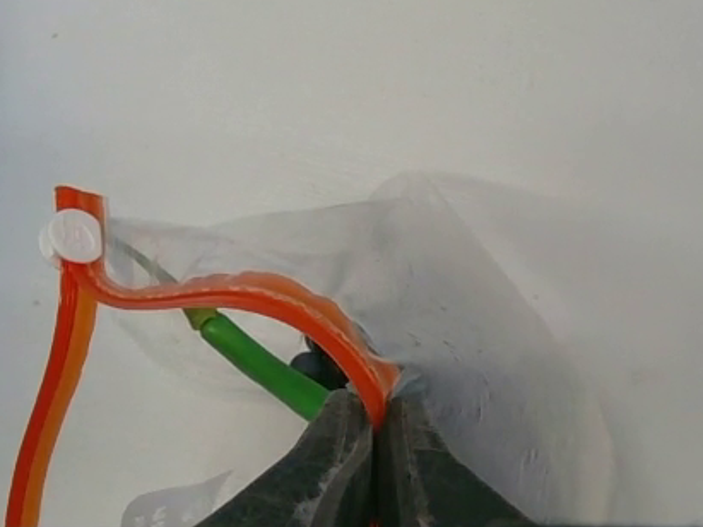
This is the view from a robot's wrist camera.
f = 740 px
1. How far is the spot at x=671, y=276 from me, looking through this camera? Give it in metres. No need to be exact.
0.41 m
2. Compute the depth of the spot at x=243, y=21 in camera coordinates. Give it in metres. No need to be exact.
0.48 m
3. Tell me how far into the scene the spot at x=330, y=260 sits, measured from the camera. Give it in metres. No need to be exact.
0.43 m
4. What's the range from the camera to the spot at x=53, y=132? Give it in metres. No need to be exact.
0.48 m
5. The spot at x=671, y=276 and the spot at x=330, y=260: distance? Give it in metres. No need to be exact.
0.20 m
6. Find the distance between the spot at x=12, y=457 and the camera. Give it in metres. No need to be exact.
0.43 m
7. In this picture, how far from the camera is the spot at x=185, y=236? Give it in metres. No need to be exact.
0.45 m
